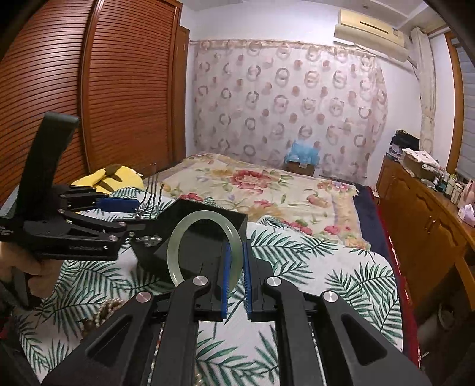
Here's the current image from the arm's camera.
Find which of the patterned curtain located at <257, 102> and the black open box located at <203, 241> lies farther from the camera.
The patterned curtain
